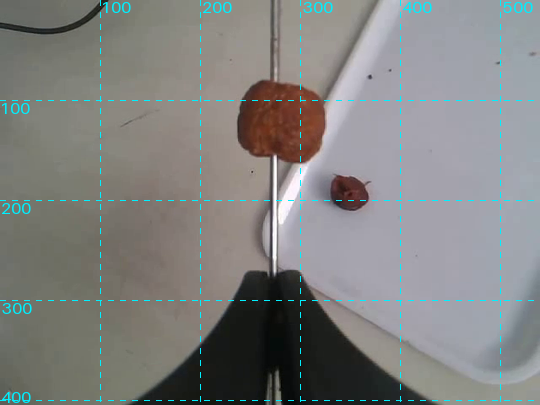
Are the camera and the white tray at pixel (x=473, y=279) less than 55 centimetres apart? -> Yes.
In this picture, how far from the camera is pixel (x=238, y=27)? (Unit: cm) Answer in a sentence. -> From the lens, pixel (x=238, y=27) is about 44.8 centimetres away.
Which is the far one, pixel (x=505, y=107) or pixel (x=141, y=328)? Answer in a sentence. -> Out of pixel (x=505, y=107) and pixel (x=141, y=328), the one further from the camera is pixel (x=141, y=328).
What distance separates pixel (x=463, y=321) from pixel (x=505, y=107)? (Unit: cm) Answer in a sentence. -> Pixel (x=463, y=321) and pixel (x=505, y=107) are 13.8 centimetres apart.
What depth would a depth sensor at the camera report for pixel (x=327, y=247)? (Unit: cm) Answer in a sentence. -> The range from the camera to pixel (x=327, y=247) is 30.0 centimetres.
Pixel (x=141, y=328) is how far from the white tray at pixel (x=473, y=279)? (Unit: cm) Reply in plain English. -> Straight-line distance, the white tray at pixel (x=473, y=279) to pixel (x=141, y=328): 27.1 centimetres.
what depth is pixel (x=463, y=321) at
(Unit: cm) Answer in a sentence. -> Pixel (x=463, y=321) sits 24.0 centimetres from the camera.
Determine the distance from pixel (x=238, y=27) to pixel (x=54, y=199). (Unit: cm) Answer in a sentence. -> From pixel (x=238, y=27) to pixel (x=54, y=199) it is 30.9 centimetres.
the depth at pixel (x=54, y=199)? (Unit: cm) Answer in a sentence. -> Along the camera's viewing axis, pixel (x=54, y=199) is 52.2 centimetres out.
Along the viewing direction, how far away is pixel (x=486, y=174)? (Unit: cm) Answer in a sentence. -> Pixel (x=486, y=174) has a depth from the camera of 26.1 centimetres.
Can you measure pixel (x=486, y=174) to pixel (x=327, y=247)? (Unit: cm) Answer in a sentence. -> The segment joining pixel (x=486, y=174) and pixel (x=327, y=247) has a length of 11.4 centimetres.
